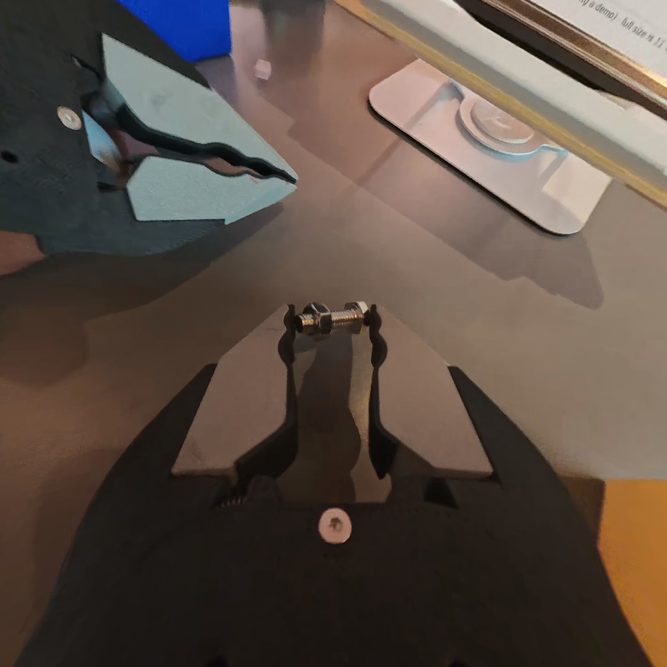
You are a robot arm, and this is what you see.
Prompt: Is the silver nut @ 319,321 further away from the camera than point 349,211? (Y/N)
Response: N

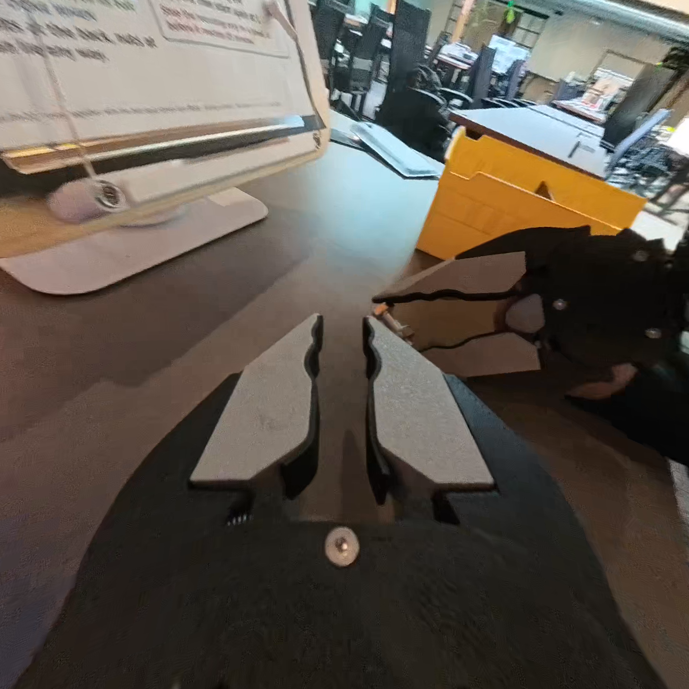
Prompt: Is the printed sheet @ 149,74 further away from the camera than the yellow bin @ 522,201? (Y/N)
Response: N

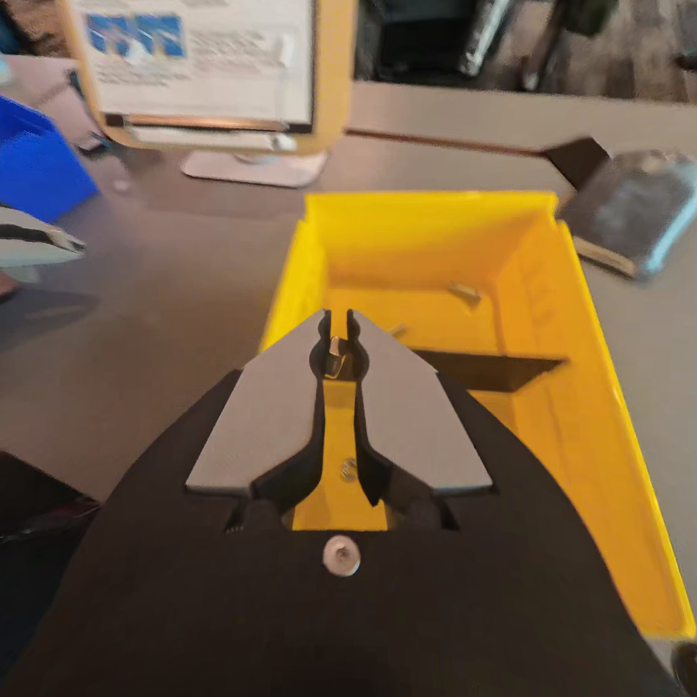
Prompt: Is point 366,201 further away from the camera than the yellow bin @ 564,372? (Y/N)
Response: Y

